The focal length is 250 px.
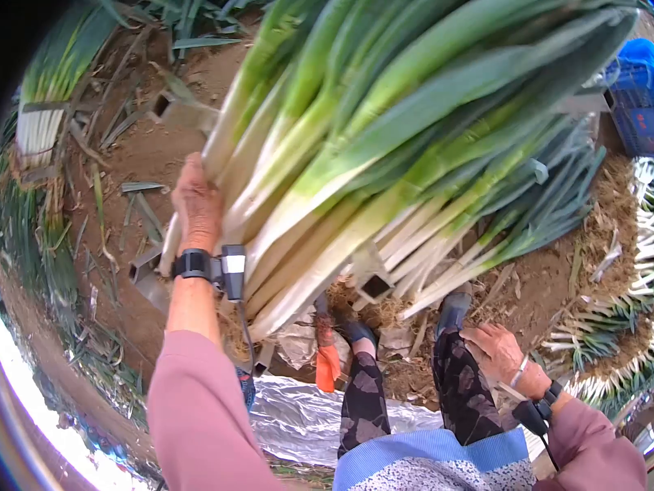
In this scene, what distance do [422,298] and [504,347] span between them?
14.12 inches

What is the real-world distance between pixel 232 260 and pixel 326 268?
11.9cm

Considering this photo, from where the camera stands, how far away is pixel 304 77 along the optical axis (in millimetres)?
211

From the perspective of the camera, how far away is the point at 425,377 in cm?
84.9

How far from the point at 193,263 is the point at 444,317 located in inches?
27.25

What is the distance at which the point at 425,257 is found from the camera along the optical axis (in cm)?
53.9

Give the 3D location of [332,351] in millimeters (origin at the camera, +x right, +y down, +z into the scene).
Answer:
(11, 293, 659)

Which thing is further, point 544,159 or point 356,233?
point 544,159

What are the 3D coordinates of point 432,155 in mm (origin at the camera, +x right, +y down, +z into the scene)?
(106, -95, 231)

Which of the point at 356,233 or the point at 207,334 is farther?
the point at 356,233

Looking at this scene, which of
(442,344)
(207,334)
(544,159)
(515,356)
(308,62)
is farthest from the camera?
(442,344)

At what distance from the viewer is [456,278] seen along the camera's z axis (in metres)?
0.651

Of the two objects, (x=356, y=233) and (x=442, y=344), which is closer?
(x=356, y=233)

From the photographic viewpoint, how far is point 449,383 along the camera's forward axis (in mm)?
497

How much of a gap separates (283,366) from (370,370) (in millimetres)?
430

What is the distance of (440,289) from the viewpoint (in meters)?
0.655

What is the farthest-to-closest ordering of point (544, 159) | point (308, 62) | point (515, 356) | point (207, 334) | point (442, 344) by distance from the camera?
1. point (442, 344)
2. point (544, 159)
3. point (515, 356)
4. point (207, 334)
5. point (308, 62)

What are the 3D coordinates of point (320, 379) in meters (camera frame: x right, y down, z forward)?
(-0.028, 0.385, 0.657)

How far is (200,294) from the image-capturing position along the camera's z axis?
9.44 inches

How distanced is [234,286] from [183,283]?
65mm

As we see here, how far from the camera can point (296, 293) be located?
1.126ft

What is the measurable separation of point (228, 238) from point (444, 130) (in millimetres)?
309

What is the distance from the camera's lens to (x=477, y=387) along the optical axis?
0.415m
